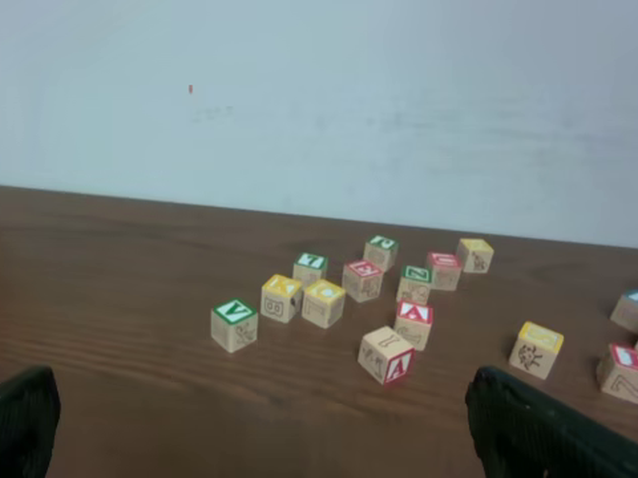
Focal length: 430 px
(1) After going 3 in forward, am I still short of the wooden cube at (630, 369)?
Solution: Yes.
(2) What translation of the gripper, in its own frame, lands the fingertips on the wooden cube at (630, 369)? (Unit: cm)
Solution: It's 28.6 cm right, 16.4 cm down and 18.2 cm forward in the gripper's frame.
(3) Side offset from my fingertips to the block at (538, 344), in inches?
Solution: Estimate: 9.0 in right.
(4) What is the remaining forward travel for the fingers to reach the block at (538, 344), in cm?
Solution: Approximately 20.7 cm.
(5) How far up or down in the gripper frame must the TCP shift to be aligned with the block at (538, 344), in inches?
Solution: The up/down offset of the block at (538, 344) from the tool axis, in gripper coordinates, is 6.3 in down.
